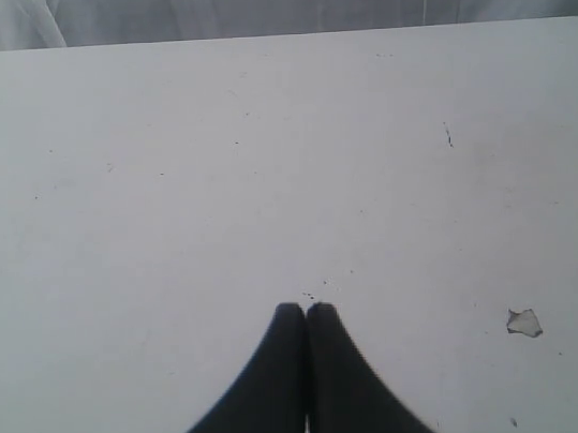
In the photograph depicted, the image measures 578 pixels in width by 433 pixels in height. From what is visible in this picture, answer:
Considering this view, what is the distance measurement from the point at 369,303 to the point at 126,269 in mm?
188

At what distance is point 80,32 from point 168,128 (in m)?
0.414

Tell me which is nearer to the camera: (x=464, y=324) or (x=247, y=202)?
(x=464, y=324)

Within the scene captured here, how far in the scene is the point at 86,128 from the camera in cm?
58.7

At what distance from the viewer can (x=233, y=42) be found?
724mm

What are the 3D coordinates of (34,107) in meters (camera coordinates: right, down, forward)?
(-0.303, -0.130, 0.638)

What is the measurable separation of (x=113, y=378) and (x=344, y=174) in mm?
253

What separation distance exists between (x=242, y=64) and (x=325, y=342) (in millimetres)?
613

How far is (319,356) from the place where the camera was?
3.62 inches

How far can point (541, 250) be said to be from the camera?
0.382 m

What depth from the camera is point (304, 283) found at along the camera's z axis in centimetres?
38.2

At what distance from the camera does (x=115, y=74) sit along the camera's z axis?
27.02 inches

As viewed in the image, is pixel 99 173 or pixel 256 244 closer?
pixel 256 244

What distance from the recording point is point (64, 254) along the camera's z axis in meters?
0.432

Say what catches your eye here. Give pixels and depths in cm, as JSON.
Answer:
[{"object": "bare table", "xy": [169, 181], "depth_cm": 49.5}]

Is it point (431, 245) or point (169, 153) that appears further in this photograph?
point (169, 153)

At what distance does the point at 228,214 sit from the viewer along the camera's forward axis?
448mm

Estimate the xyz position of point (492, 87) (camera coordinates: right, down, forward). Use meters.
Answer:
(0.217, -0.138, 0.559)
